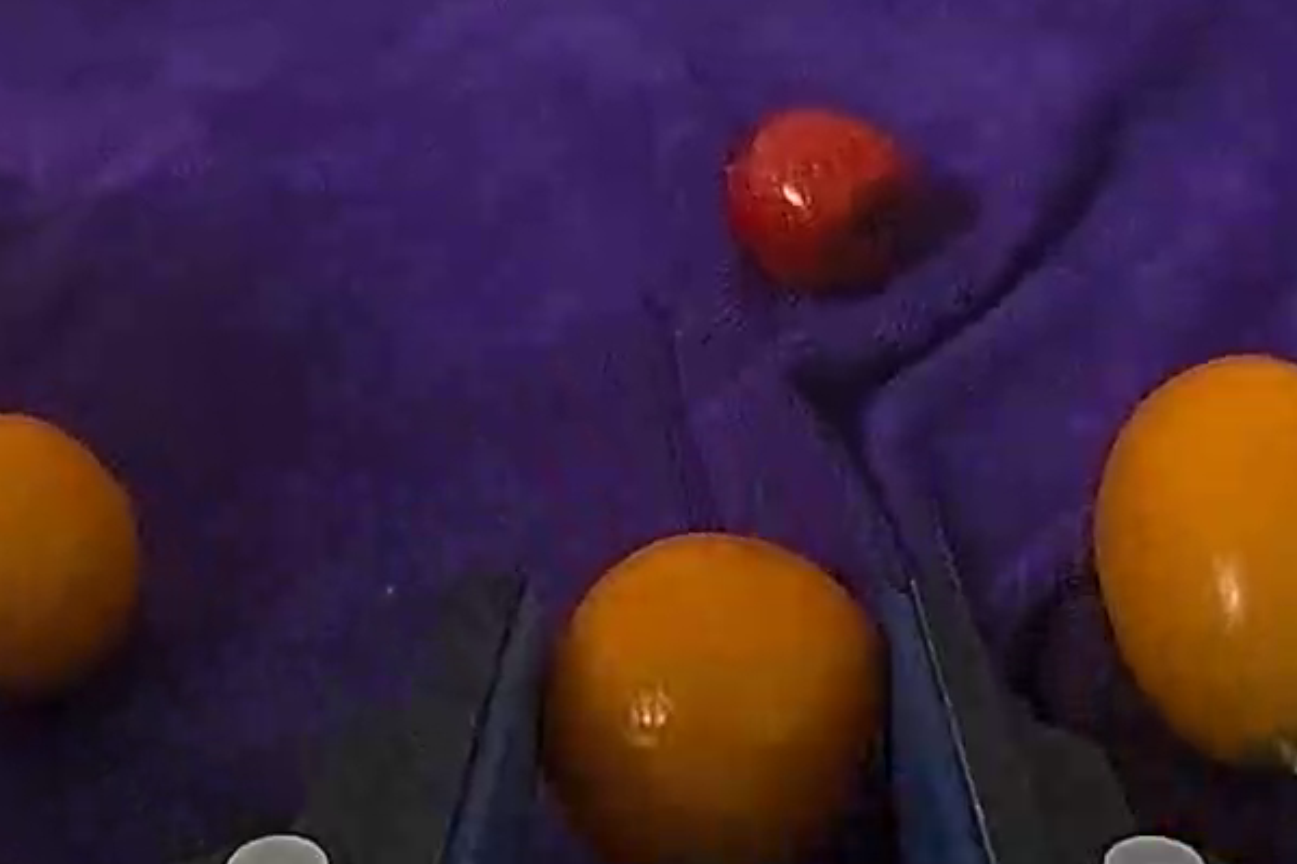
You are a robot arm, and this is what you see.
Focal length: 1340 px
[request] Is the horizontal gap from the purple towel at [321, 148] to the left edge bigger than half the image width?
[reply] No.
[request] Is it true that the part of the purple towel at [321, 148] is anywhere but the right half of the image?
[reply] Yes.
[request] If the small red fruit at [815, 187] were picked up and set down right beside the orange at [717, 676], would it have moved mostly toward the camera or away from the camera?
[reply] Toward the camera.
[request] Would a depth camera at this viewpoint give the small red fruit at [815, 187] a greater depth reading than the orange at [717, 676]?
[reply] Yes.
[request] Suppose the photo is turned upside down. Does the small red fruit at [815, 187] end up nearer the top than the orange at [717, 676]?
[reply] No.
